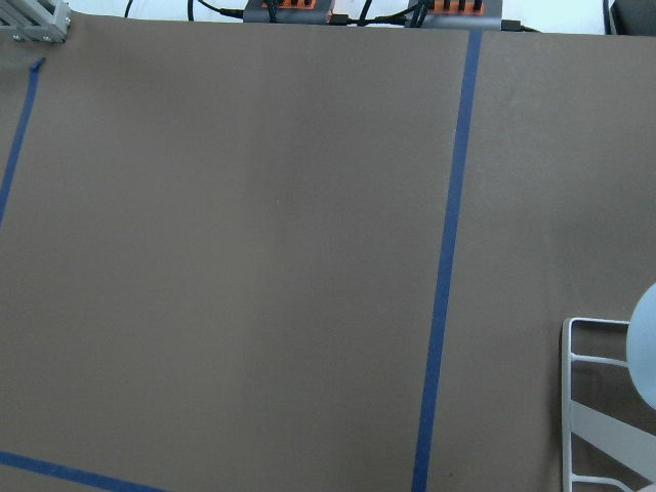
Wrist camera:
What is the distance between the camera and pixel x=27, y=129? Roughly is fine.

~44 centimeters

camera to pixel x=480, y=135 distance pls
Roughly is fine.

~37 centimeters

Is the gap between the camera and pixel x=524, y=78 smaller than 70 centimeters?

yes

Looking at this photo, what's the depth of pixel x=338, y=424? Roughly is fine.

~35 centimeters

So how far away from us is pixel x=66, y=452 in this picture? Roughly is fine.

~38 centimeters

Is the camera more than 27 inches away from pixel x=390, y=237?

no

